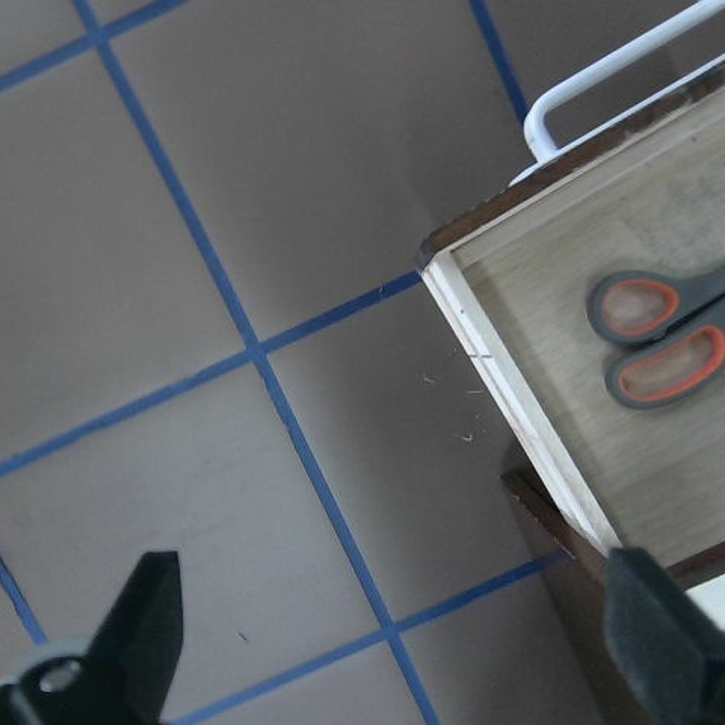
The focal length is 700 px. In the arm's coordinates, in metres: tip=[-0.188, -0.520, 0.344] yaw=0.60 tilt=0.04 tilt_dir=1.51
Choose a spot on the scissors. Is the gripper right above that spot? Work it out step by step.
Scissors: pixel (684, 320)
Spot straight below the gripper: (339, 409)
Offset right in the image ≈ 0.187 m
Offset up in the image ≈ 0.064 m
Image right, in the arm's axes = (cos(yaw), sin(yaw)) = (cos(0.60), sin(0.60)) = (0.825, 0.565)
Image up, in the arm's axes = (-sin(yaw), cos(yaw)) = (-0.565, 0.825)
Move = offset right · image right + offset up · image up = 0.187 · (0.825, 0.565) + 0.064 · (-0.565, 0.825) = (0.118, 0.158) m
Goal = tip + move = (-0.188, -0.520) + (0.118, 0.158) = (-0.070, -0.362) m
Distance to move = √(0.118² + 0.158²) = 0.197 m
Lined up (within 0.02 m)? 0.197 ≥ 0.02, so no
